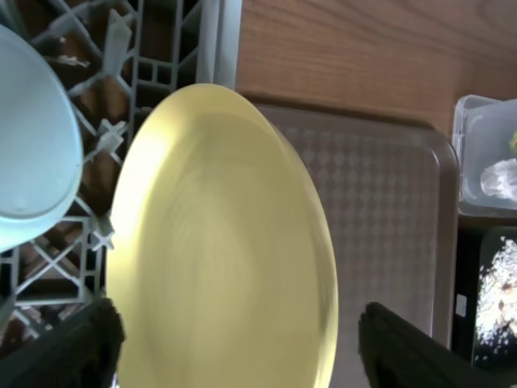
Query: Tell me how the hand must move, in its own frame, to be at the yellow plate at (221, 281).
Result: 0.008m left; 0.041m down; 0.063m forward
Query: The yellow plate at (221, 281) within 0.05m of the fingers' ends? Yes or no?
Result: No
